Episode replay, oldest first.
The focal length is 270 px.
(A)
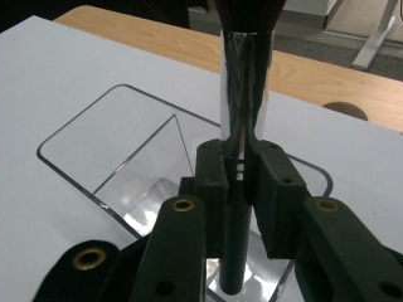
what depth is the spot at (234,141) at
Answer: Approx. 9.0 centimetres
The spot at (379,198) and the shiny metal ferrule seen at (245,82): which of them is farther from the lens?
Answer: The spot at (379,198)
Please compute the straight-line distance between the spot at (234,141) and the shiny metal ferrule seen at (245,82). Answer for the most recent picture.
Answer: Approx. 2.0 centimetres
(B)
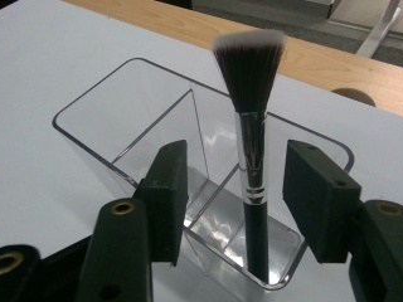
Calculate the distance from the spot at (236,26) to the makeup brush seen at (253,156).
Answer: Approx. 33.2 centimetres
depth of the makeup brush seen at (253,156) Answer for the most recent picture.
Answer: Approx. 10.7 centimetres
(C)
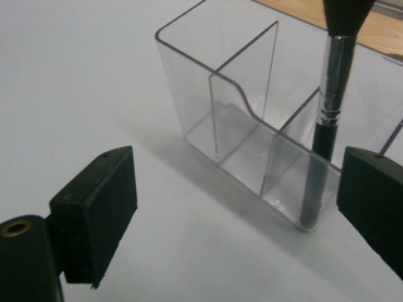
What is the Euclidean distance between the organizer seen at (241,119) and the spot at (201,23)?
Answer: Approx. 7.2 centimetres
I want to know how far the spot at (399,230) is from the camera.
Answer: Approx. 7.1 centimetres
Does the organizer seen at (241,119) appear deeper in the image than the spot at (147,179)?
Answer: No
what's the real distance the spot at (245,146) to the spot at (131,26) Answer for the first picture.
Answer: Approx. 45.5 centimetres
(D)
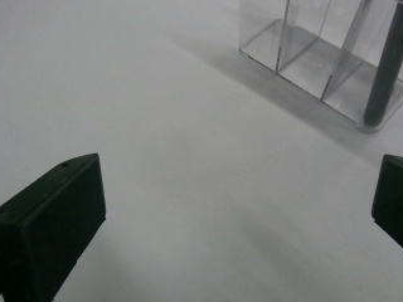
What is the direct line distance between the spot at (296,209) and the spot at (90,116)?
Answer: Approx. 16.7 centimetres
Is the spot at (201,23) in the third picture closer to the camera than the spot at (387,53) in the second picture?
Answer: Yes
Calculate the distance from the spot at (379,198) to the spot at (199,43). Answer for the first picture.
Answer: Approx. 31.3 centimetres
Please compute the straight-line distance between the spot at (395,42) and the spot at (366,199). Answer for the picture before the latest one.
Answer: Approx. 31.0 centimetres
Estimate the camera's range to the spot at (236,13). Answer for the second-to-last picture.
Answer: Approx. 17.1 centimetres
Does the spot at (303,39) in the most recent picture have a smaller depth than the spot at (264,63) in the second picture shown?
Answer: No
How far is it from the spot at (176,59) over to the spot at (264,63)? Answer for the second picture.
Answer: Approx. 24.8 centimetres
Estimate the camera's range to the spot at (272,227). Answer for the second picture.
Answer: Approx. 19.0 centimetres
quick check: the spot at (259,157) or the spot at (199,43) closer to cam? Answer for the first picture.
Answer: The spot at (259,157)
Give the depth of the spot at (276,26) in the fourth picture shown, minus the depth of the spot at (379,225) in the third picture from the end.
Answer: 12.2 centimetres
